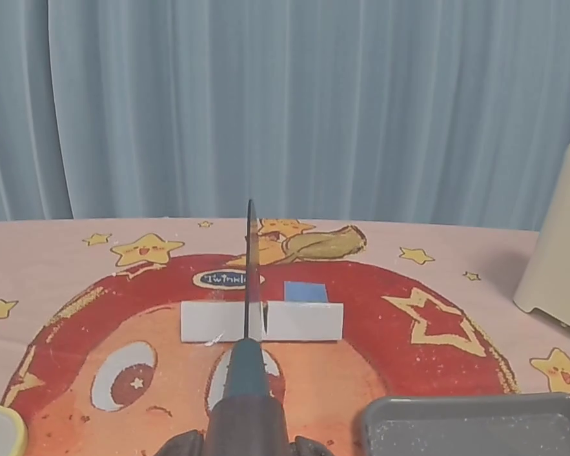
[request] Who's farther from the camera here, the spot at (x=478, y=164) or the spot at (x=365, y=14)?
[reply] The spot at (x=478, y=164).
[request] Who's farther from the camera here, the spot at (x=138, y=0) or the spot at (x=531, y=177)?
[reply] The spot at (x=531, y=177).
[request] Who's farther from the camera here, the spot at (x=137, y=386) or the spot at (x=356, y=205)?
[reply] The spot at (x=356, y=205).
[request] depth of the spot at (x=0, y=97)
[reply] 76.4 centimetres.
